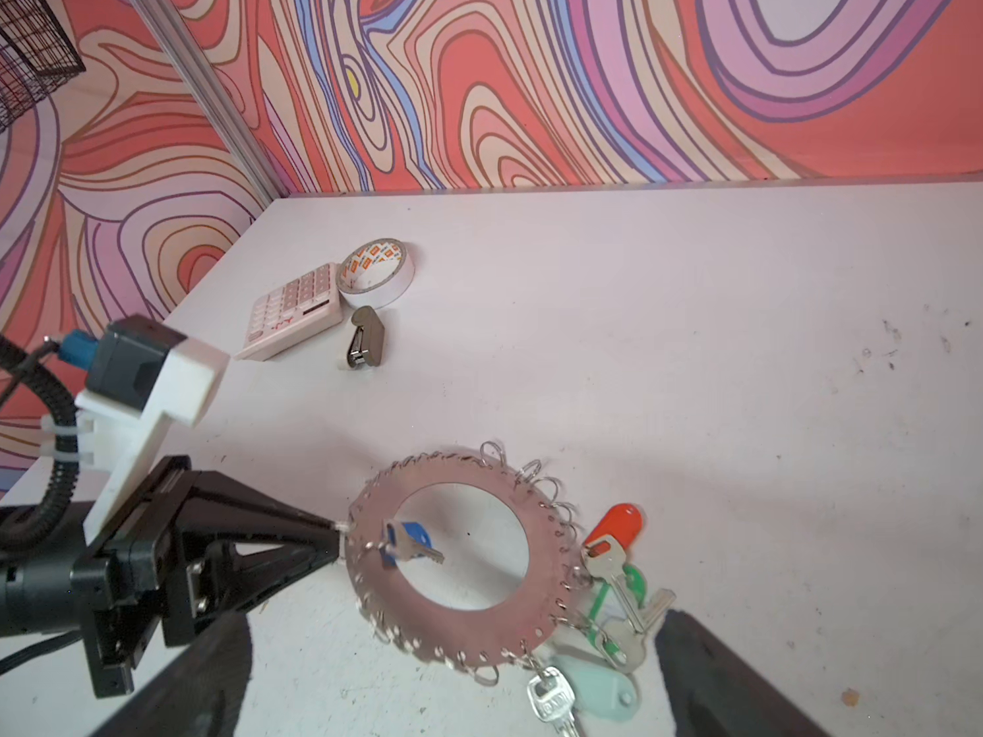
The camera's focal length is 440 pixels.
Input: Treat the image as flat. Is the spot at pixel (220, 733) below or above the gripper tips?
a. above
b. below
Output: b. below
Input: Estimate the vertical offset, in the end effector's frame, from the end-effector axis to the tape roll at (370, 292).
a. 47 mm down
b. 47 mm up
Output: a. 47 mm down
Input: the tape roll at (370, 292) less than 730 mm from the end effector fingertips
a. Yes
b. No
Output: a. Yes
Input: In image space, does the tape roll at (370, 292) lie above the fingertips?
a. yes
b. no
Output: a. yes
